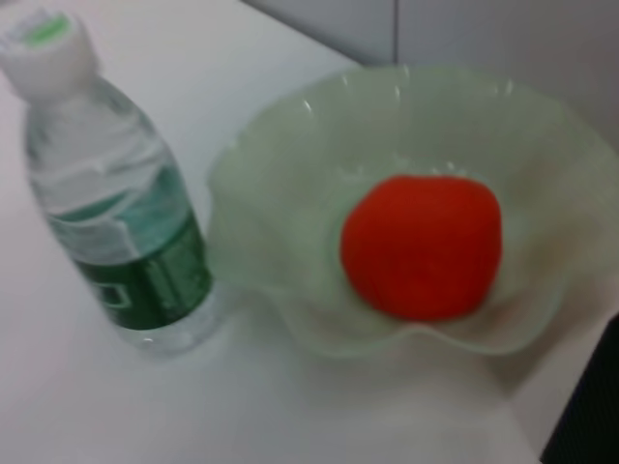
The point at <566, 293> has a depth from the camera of thirteen inches.
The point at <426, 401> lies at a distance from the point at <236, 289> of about five inches.
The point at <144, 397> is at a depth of twelve inches.
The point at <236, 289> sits thirteen inches from the camera.
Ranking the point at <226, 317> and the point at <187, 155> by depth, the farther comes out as the point at <187, 155>.
